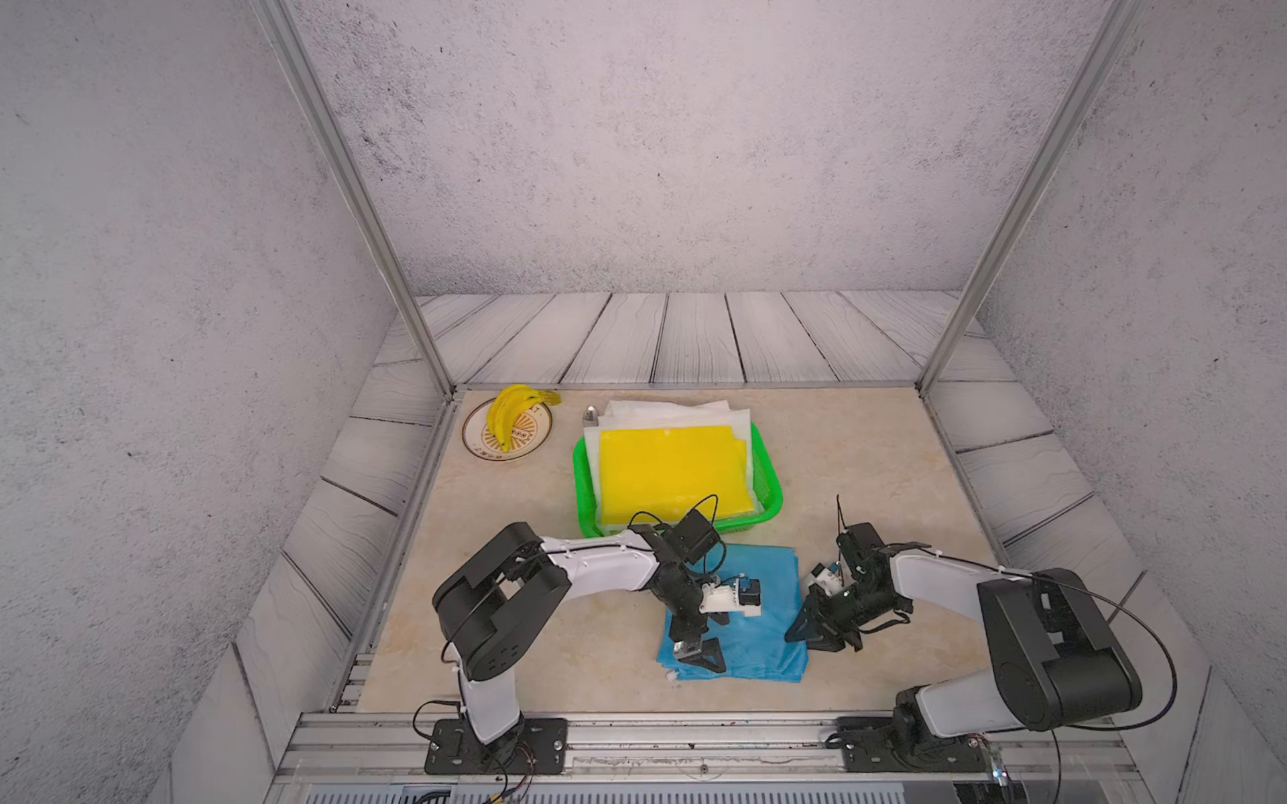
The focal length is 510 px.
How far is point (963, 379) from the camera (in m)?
1.129
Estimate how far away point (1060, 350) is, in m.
0.856
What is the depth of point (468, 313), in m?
1.118
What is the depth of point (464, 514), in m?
1.019
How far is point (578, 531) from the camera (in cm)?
89.3
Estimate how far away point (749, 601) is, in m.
0.742
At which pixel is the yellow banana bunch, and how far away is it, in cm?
(510, 400), 112.4 cm
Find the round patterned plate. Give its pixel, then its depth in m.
(531, 429), 1.146 m
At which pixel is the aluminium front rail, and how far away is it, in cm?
(798, 754), 74.3 cm
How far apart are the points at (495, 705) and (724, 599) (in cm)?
33.9
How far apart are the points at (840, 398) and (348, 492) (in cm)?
105.0
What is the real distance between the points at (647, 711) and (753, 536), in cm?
35.9
